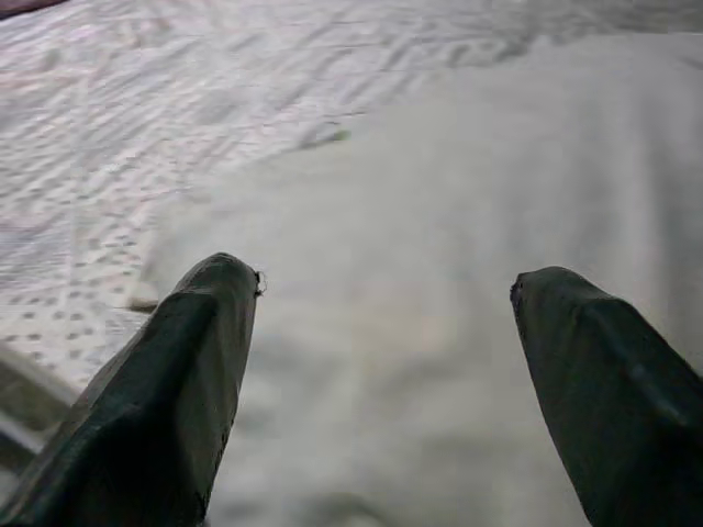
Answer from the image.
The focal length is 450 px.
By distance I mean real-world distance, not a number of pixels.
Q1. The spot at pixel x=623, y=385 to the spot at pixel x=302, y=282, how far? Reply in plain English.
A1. The straight-line distance between the spot at pixel x=623, y=385 and the spot at pixel x=302, y=282 is 5.8 inches.

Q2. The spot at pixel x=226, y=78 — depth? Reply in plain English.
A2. Looking through the camera, the spot at pixel x=226, y=78 is about 24.4 inches away.

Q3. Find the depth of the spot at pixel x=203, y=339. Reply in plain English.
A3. In this image, the depth of the spot at pixel x=203, y=339 is roughly 2.7 inches.

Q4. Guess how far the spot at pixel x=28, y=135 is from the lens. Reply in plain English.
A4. Along the camera's viewing axis, the spot at pixel x=28, y=135 is 20.6 inches out.

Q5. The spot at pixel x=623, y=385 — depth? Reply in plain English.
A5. The z-distance from the camera to the spot at pixel x=623, y=385 is 2.5 inches.

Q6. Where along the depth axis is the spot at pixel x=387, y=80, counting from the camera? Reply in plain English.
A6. The scene depth at the spot at pixel x=387, y=80 is 24.5 inches.

